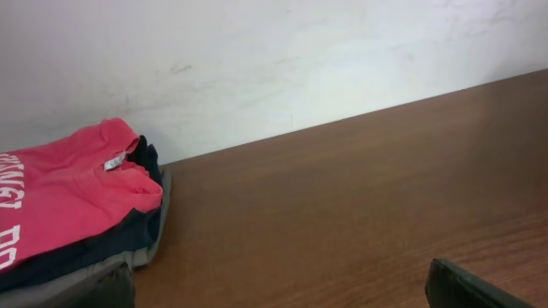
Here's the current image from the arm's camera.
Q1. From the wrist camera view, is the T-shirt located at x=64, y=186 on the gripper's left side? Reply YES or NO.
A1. YES.

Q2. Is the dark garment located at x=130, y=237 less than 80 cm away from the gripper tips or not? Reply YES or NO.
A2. YES.

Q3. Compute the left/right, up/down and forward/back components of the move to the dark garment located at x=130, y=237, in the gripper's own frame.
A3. Left 17.8 cm / down 15.5 cm / forward 21.1 cm.

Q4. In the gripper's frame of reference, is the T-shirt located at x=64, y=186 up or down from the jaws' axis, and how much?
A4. Down 10.9 cm.

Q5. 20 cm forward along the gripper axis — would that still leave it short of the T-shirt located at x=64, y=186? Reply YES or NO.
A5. YES.

